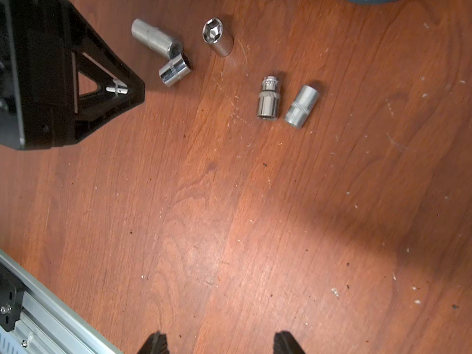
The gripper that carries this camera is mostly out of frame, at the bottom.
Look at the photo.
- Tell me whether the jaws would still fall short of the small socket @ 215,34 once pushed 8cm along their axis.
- Yes
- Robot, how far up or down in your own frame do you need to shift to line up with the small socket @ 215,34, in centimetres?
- Up by 11.3cm
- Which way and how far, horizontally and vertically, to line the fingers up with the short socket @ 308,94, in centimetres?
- Right by 5.3cm, up by 7.7cm
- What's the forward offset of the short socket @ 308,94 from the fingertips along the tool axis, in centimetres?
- 11.3cm
